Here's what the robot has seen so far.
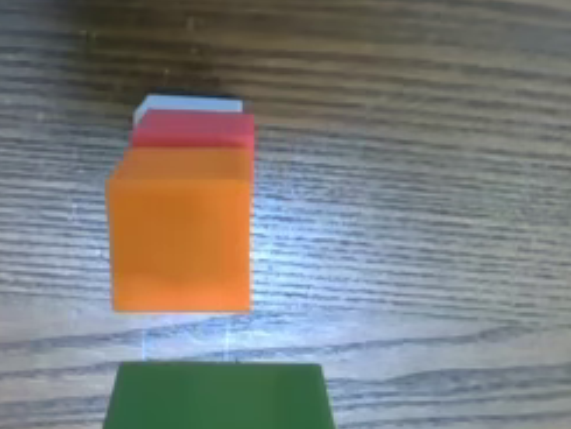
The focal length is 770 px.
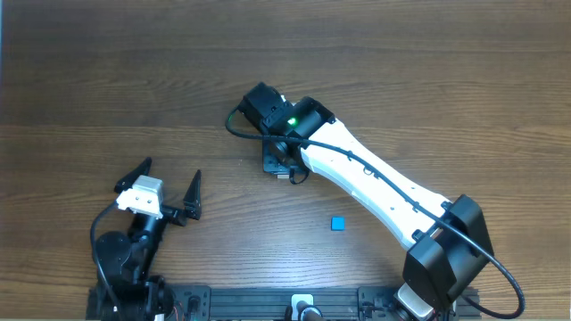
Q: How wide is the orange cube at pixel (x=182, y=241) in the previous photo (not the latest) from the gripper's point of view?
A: Approx. 2.5 centimetres
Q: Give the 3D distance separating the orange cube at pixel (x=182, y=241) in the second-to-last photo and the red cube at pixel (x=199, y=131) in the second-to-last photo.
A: Approx. 3.4 centimetres
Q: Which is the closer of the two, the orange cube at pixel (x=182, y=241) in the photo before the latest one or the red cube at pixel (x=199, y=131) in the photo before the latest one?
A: The orange cube
